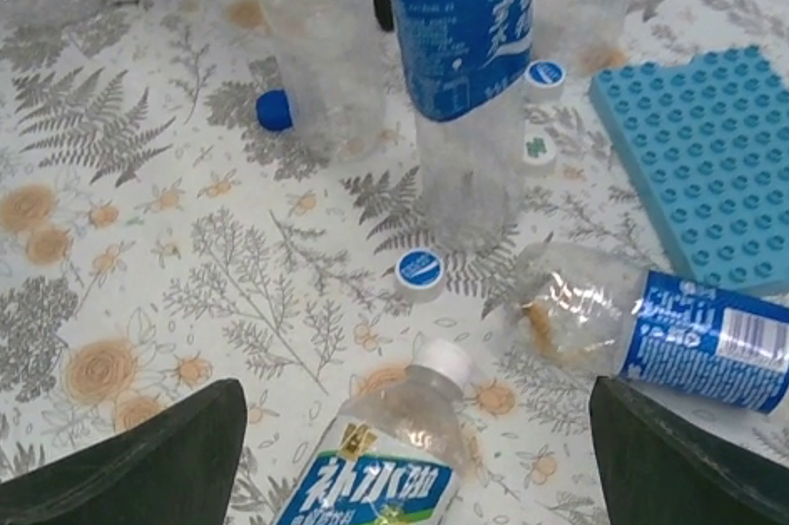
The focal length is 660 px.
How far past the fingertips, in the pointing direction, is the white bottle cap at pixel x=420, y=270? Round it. 0.19 m.
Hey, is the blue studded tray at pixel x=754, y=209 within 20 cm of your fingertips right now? No.
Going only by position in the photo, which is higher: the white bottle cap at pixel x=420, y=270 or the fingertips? The white bottle cap at pixel x=420, y=270.
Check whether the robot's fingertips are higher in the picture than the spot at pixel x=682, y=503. Yes.
